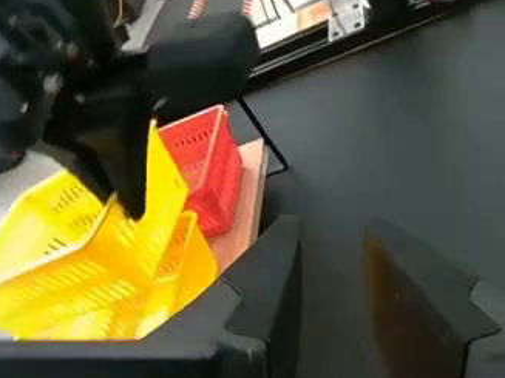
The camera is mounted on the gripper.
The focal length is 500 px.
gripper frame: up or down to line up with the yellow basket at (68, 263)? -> down
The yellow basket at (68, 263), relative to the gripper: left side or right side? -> left
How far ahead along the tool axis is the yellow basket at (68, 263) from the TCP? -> 5.4in
